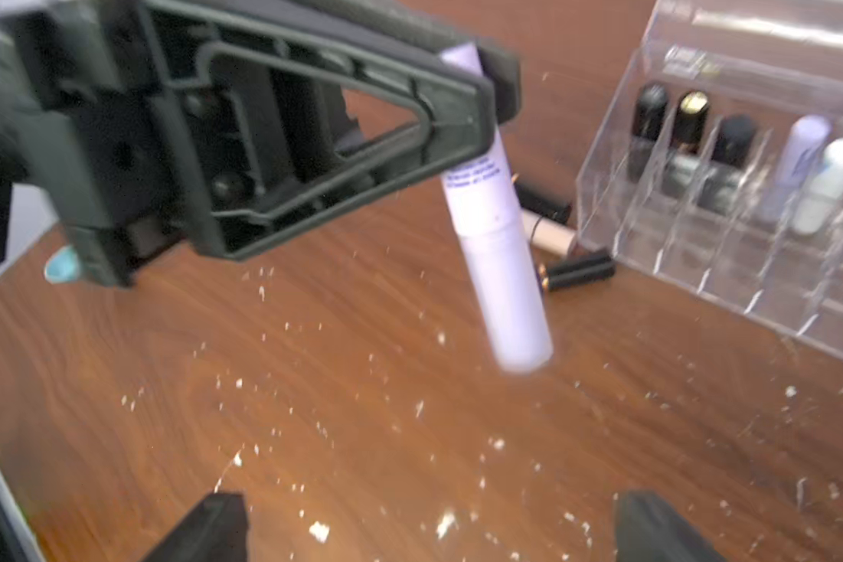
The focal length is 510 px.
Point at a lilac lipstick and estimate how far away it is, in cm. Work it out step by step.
Position in the image: (503, 256)
Edges: (471, 161), (531, 370)
Size in pixels = √((531 − 471)² + (370 − 161)²) = 217 px
Physical size ≈ 6.1 cm
Distance = focal length × physical size / size in pixels = 510 × 6.1 / 217 = 14.3 cm
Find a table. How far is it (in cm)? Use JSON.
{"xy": [683, 482], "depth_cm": 30.8}
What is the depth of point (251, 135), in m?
0.142
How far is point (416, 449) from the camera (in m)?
0.359
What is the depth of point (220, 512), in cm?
8.6
